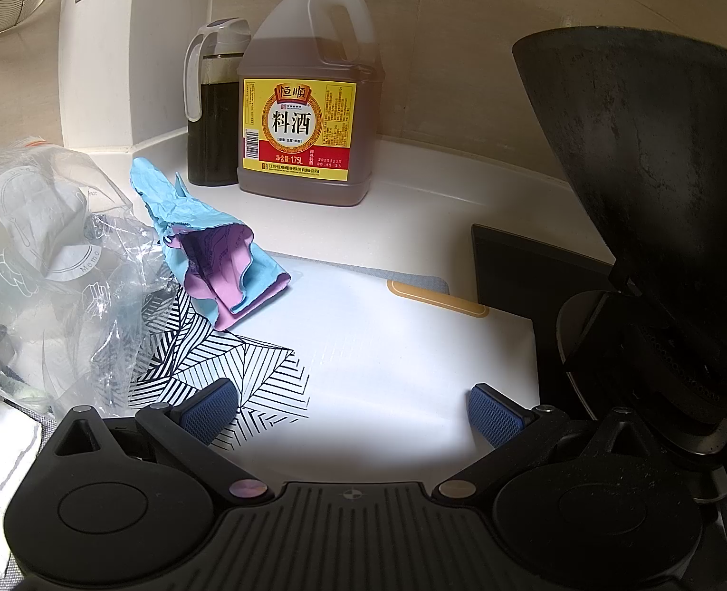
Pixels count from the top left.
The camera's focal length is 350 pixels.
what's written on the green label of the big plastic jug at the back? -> The label is yellow and red, not green, and it reads 料酒.
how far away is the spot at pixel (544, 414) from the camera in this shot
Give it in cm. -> 8.3 centimetres
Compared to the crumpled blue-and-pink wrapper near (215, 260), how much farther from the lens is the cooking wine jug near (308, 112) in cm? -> 14.4 centimetres
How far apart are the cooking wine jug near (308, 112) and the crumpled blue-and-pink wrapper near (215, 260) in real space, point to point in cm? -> 20.4 centimetres
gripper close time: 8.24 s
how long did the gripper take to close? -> 8.24 s
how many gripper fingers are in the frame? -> There are two gripper fingers, one on each side.
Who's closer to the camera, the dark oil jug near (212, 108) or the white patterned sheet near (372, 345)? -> the white patterned sheet
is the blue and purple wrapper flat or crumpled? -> crumpled
